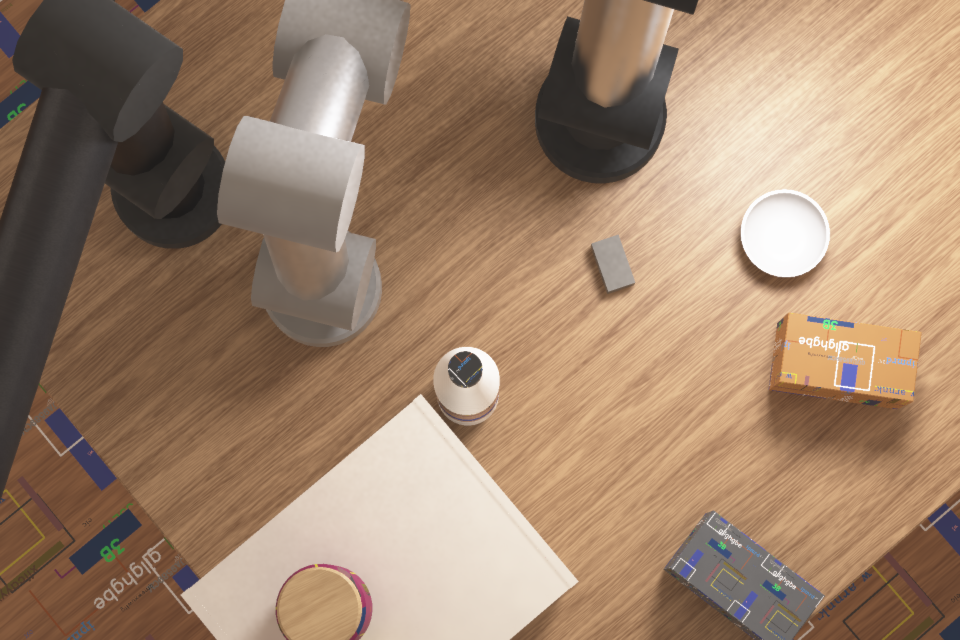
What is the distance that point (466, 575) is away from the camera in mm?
1701

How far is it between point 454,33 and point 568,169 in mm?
185

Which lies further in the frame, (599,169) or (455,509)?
(599,169)

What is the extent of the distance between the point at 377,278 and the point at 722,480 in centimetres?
38.5

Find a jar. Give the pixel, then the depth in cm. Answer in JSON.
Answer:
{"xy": [323, 604], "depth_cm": 158.5}

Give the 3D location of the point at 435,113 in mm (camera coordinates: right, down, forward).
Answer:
(-44, -204, 2005)

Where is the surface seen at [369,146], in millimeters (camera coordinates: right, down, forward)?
(-109, -171, 2001)

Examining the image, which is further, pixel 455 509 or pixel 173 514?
pixel 173 514

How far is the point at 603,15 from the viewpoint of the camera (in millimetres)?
1656

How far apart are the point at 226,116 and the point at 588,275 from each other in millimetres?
391

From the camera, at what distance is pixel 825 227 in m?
1.97

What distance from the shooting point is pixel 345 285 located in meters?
1.83

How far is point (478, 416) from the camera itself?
1885 mm

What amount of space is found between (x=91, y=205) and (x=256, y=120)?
0.473 ft

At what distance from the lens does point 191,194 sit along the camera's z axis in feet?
6.29

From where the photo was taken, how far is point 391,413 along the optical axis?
6.447ft

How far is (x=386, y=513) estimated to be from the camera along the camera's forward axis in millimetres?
1709

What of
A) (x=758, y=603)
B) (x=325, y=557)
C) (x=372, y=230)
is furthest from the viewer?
(x=372, y=230)

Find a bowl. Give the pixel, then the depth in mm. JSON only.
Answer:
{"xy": [785, 233], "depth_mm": 1983}
